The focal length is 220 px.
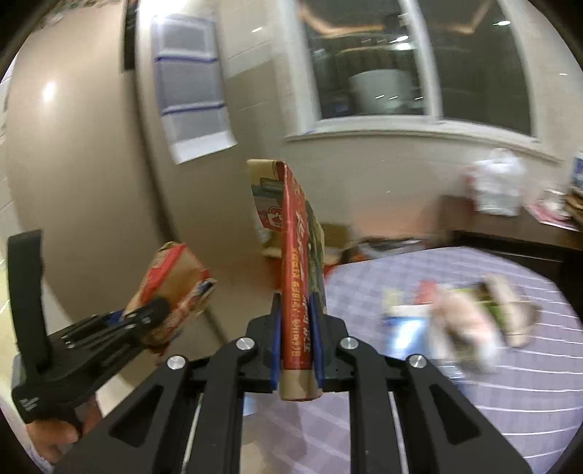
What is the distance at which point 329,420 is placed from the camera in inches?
7.40

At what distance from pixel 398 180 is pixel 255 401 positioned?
1.117 metres

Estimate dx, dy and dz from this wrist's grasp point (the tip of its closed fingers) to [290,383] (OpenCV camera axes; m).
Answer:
(-0.002, 0.021, -0.049)

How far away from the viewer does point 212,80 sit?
0.687 m

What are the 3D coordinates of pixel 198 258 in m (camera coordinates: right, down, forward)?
(-0.354, 0.054, 0.787)

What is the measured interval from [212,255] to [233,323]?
1.184ft

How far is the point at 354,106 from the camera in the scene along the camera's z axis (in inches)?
43.10

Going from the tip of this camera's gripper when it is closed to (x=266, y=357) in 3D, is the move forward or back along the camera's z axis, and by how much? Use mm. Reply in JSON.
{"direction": "back", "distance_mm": 56}

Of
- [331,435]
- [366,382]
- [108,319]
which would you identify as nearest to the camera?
[366,382]

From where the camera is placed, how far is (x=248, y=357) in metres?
0.071

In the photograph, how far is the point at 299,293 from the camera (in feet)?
0.340

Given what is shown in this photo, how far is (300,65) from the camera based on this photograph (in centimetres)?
99.7

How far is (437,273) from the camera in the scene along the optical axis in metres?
0.367

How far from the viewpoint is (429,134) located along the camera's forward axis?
0.833 metres

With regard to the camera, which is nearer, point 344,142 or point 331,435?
point 331,435

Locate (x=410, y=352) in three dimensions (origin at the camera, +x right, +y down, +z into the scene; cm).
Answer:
(15.5, 14.3, 24.4)

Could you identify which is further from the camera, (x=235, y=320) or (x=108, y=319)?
(x=235, y=320)

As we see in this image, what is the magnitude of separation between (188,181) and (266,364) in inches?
30.41

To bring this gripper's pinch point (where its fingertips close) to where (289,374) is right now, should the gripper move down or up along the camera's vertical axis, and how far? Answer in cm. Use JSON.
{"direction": "down", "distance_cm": 1.7}

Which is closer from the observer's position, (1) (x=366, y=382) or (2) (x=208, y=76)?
(1) (x=366, y=382)

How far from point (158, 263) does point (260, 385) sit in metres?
0.176

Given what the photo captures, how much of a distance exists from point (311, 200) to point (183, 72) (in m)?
0.994

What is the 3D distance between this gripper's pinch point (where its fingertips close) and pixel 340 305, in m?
0.241

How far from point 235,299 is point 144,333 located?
889mm

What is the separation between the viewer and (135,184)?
533 mm

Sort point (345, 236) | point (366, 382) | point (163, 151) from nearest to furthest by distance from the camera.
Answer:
point (366, 382) < point (163, 151) < point (345, 236)

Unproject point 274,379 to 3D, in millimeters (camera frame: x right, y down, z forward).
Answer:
(-6, 44, 65)
